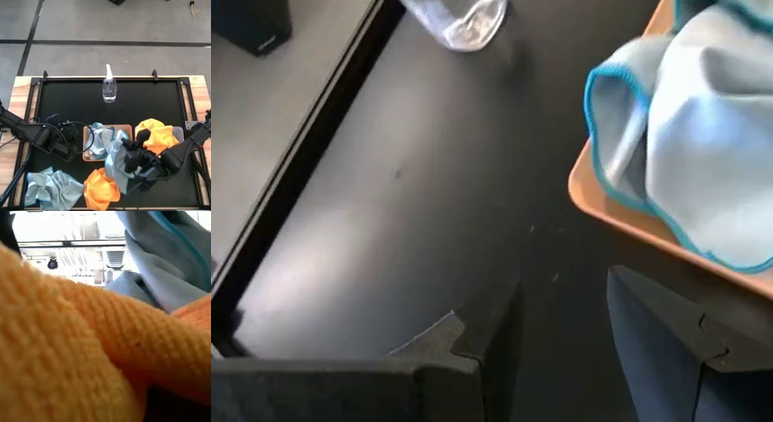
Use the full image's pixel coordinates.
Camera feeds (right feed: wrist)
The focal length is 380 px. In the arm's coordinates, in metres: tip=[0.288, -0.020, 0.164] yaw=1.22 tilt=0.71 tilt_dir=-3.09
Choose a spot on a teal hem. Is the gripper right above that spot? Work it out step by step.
Teal hem: at (723, 260)
Spot straight below the gripper: (624, 308)
Error right in the picture ≈ 0.055 m
Error up in the picture ≈ 0.018 m
Picture right, in the arm's axes = (cos(yaw), sin(yaw)) = (cos(1.22), sin(1.22)) = (0.344, 0.939)
Picture up, in the arm's axes = (-sin(yaw), cos(yaw)) = (-0.939, 0.344)
Move = error right · picture right + error up · picture up = 0.055 · (0.344, 0.939) + 0.018 · (-0.939, 0.344) = (0.002, 0.058) m
Goal = tip + move = (0.288, -0.020) + (0.002, 0.058) = (0.290, 0.038) m
Distance to move = √(0.002² + 0.058²) = 0.058 m
Lined up (within 0.02 m)? 0.058 ≥ 0.02, so no
